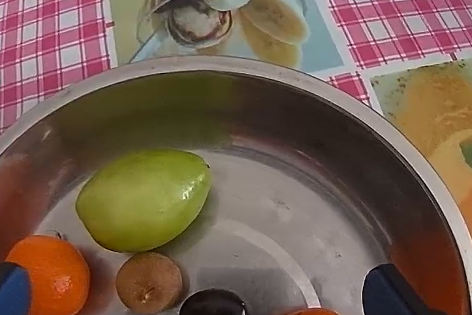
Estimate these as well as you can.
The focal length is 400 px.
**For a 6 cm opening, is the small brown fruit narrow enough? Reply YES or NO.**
YES.

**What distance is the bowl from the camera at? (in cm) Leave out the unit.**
15.4

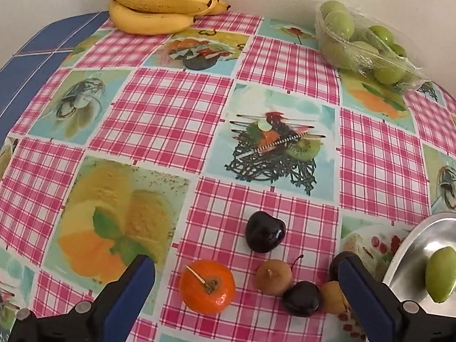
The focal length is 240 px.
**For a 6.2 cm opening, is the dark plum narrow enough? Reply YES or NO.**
YES.

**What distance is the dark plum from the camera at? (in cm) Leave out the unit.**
16.4

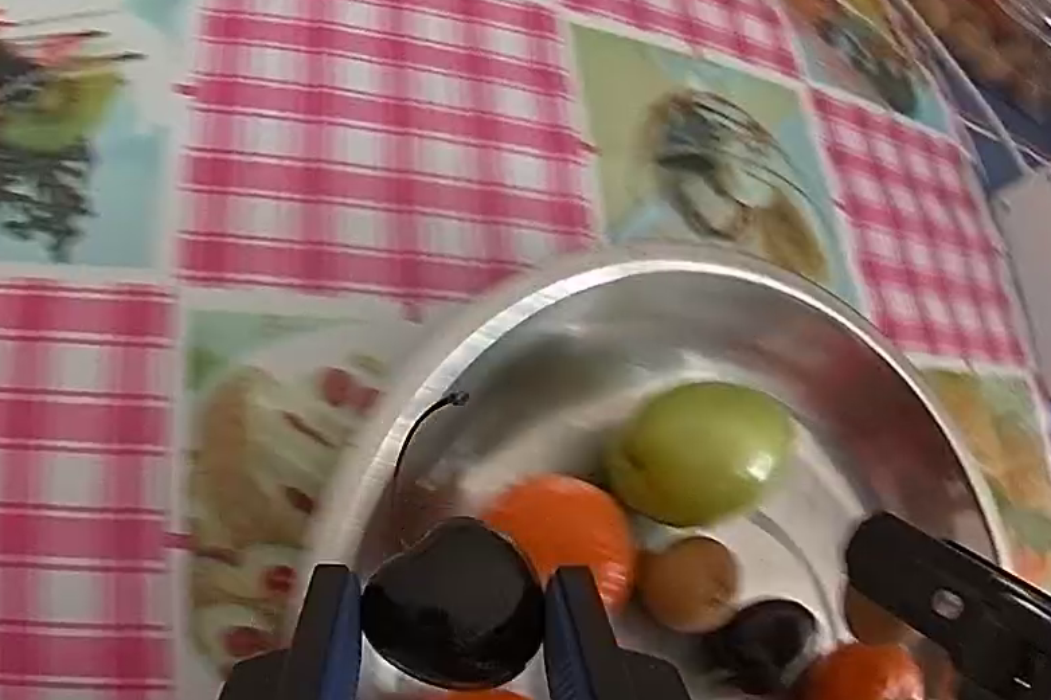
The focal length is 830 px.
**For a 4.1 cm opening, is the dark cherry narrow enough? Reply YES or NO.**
YES.

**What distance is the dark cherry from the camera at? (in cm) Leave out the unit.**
11.9

